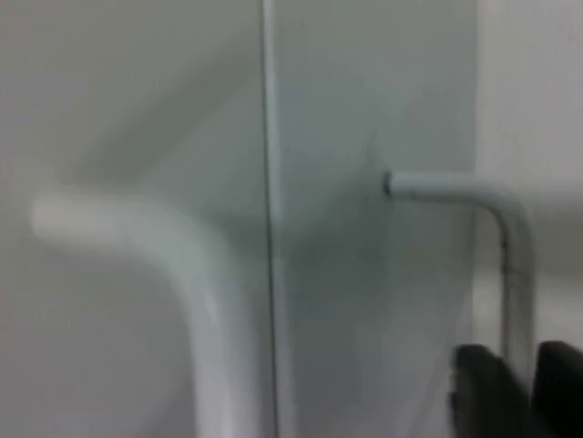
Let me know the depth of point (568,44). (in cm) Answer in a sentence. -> The z-distance from the camera to point (568,44) is 13.9cm.
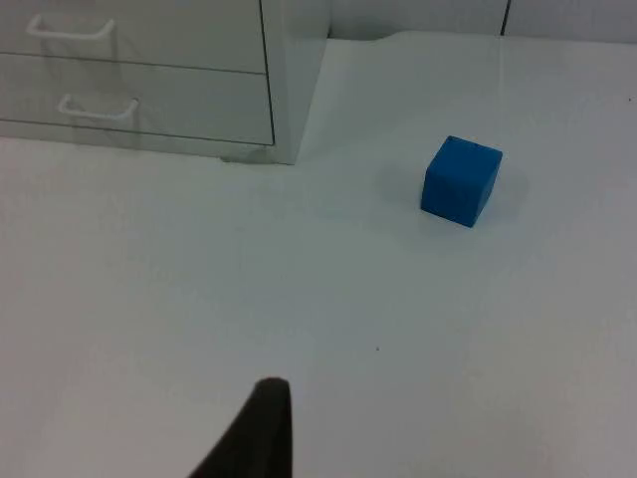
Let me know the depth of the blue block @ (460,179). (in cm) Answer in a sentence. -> The z-distance from the camera to the blue block @ (460,179) is 48.8cm.
